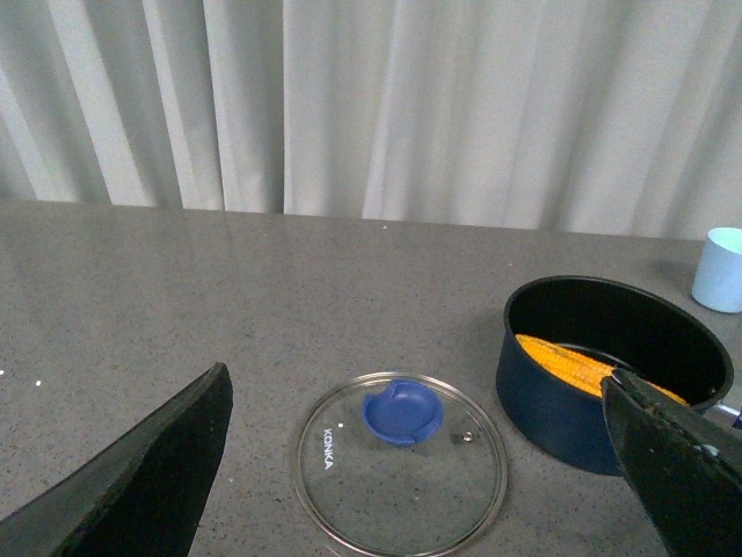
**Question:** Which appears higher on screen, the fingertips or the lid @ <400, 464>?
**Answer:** The fingertips

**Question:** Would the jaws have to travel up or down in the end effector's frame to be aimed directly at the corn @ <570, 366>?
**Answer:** down

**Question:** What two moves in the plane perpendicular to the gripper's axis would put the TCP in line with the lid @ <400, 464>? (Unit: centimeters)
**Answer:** 1.5 to the right, then 22.7 down

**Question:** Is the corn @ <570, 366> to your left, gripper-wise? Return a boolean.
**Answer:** False

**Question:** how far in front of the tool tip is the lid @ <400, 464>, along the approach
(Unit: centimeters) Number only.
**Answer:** 16.1

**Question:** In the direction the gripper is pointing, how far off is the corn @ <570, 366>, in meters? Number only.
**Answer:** 0.209

